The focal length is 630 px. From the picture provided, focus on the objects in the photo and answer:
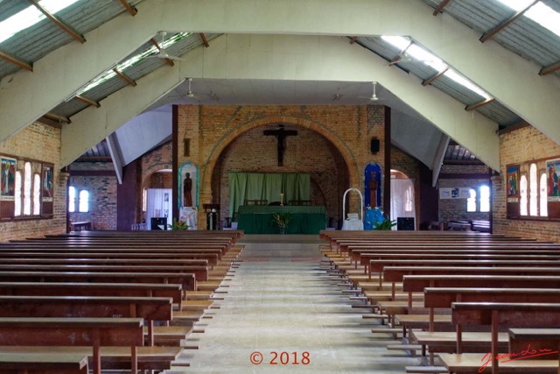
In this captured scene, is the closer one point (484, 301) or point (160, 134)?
point (484, 301)

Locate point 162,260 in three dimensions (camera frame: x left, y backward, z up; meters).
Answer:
(1.25, -6.63, -0.78)

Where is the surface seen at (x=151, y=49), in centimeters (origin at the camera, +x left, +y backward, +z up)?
(287, -1398, 307)

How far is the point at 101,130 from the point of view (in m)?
15.3

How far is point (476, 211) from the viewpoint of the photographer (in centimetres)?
2570

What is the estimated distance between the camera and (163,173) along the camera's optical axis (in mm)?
28469

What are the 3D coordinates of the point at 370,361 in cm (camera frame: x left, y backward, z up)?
(-76, -526, -146)

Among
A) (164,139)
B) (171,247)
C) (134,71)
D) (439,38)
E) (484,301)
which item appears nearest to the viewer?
(484,301)

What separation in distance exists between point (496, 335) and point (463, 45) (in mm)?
9390

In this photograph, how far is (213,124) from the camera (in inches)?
823

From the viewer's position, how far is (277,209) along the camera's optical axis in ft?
64.7

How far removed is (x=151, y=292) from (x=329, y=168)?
65.8ft

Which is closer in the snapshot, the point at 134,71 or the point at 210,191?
the point at 134,71

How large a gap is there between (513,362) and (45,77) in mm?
10234

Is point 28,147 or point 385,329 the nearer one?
point 385,329

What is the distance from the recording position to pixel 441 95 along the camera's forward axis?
50.4ft

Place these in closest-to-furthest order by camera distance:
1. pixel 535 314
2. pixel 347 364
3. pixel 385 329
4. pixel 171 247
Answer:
pixel 535 314 < pixel 347 364 < pixel 385 329 < pixel 171 247

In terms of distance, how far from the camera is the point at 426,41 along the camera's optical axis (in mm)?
11773

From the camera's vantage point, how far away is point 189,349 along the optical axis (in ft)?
18.6

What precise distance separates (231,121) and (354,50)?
6.41 meters

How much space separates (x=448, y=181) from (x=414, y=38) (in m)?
14.5

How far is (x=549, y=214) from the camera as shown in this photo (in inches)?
509

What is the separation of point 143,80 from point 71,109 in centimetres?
188
